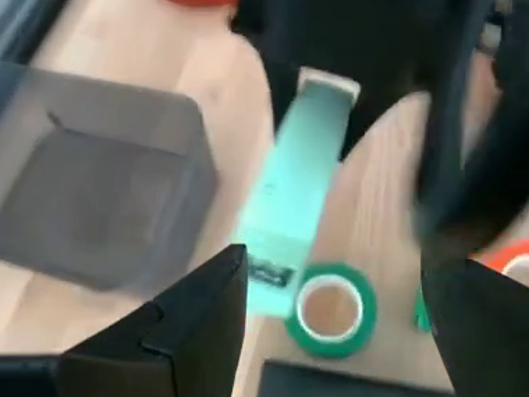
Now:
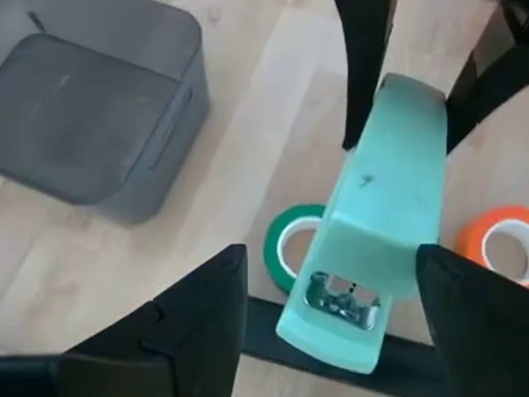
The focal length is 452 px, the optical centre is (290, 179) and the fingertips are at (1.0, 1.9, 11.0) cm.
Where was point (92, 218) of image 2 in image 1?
[118, 300]
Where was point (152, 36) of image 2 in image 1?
[158, 120]
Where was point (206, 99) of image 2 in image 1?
[214, 172]
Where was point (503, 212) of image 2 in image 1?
[519, 249]
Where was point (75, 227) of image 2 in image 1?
[102, 311]
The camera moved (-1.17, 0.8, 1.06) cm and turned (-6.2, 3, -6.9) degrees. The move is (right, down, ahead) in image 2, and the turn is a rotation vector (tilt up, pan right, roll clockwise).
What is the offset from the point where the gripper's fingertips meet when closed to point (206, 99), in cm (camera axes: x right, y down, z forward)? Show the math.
In image 1: (214, 172)
Lens distortion: small
Without the rotation = (214, 172) rotated by (6.2, -3, 6.9) degrees = (193, 112)
Shift in x = 193 − 206 = -13 px
Pixels from centre = 193 − 290 = -97 px
Depth = (focal length × move right − pixels from centre × move ahead) / shift = (452 × (-1.17) − (-97) × 1.06) / (-13) = (-528.84 − (-102.82)) / (-13) = -426.02 / (-13) = 32.8 cm
Right of the camera = (x − centre x) × depth / focal length = (206 − 290) × 32.8 / 452 = -6.1 cm
Down from the camera = (y − centre y) × depth / focal length = (99 − 179) × 32.8 / 452 = -5.8 cm
Offset = (right, down, depth) − fingertips = (-6.1, -5.8, 32.8) − (1.0, 1.9, 11.0) = (-7.1, -7.7, 21.8) cm
Is that point where the fingertips would close? no
